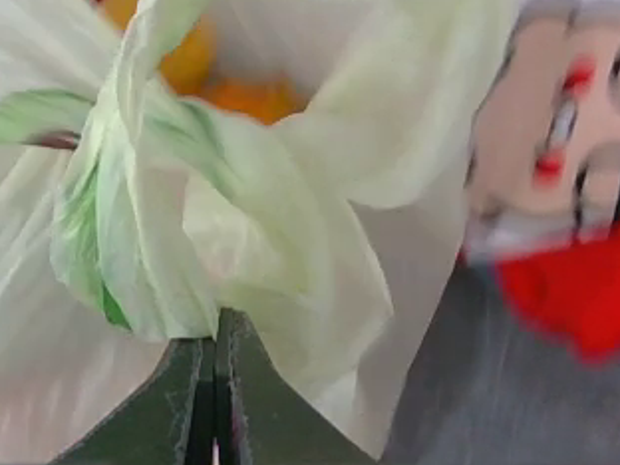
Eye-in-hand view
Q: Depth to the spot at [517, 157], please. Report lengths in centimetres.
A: 31.8
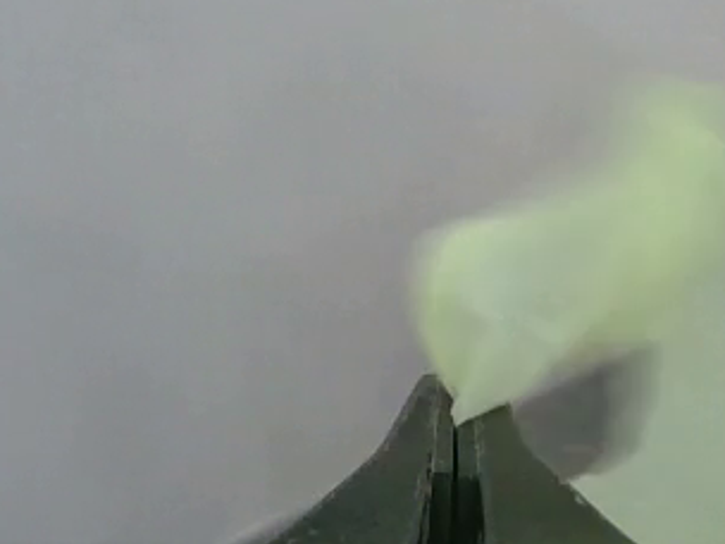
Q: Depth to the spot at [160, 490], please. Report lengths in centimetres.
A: 47.4
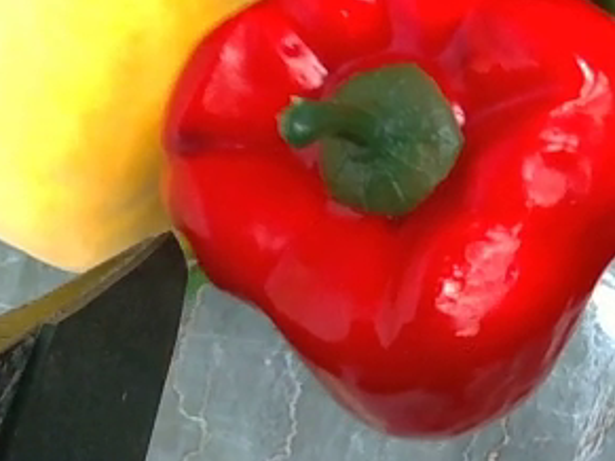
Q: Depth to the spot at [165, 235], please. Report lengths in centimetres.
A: 14.7
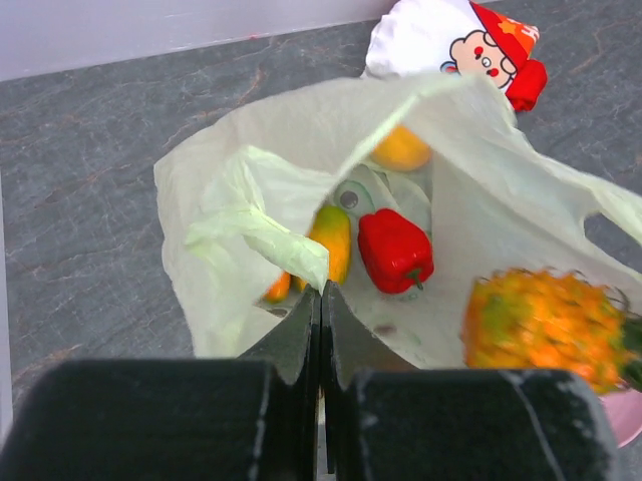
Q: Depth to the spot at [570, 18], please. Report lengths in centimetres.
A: 65.0
